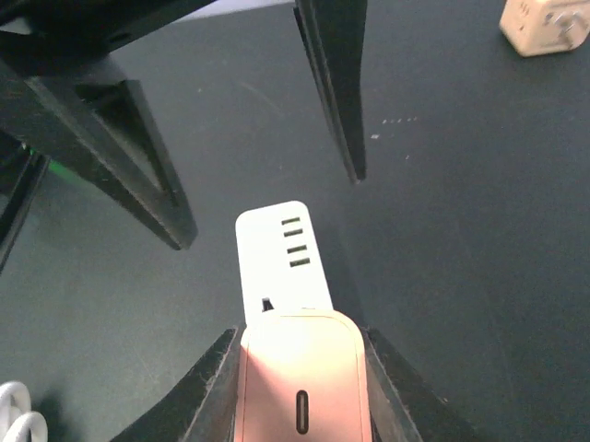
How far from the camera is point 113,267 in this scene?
26.9 centimetres

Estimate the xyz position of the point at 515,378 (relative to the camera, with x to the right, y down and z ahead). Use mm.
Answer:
(121, 84, 192)

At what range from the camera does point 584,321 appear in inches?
8.00

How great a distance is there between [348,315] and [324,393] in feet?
0.505

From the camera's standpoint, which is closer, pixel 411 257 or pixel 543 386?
pixel 543 386

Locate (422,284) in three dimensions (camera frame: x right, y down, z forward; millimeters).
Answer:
(84, 39, 229)

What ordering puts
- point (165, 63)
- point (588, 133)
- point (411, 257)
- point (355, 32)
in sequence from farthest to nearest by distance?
point (165, 63)
point (588, 133)
point (411, 257)
point (355, 32)

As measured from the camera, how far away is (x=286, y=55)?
0.400 metres

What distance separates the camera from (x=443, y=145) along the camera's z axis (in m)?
0.293

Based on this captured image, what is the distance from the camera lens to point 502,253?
23.3 centimetres

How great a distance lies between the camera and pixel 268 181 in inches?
11.67

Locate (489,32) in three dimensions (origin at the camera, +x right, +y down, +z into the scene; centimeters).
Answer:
(20.7, -19.9, 37.3)

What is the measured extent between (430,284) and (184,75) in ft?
1.123

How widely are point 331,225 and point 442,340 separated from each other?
0.343ft

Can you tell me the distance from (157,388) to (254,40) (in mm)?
383

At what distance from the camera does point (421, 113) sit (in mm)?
317

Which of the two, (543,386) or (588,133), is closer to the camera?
(543,386)

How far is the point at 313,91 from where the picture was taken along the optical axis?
35.6 cm

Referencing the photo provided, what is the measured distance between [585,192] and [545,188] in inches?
0.99

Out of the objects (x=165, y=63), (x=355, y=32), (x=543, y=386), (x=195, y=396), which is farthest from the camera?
(x=165, y=63)

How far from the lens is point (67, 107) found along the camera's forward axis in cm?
9.6

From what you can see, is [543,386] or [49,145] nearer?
[49,145]

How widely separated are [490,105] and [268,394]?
32.7 centimetres
